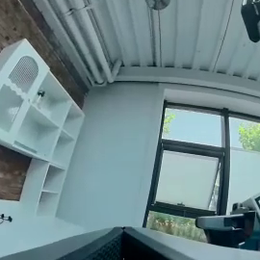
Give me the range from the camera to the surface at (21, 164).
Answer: Around 1.13 m.
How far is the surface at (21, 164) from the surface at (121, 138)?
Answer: My estimate is 1.14 m.
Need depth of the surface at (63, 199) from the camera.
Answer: About 1.50 m.
